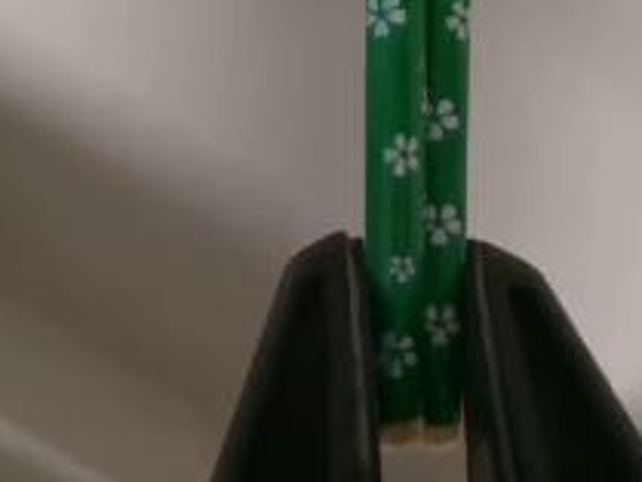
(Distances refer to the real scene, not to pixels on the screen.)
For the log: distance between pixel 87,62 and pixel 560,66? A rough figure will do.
0.16 m
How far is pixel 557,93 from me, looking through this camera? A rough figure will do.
0.35 m
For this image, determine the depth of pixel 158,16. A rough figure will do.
0.35 m
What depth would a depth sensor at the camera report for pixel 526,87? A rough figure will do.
0.35 m
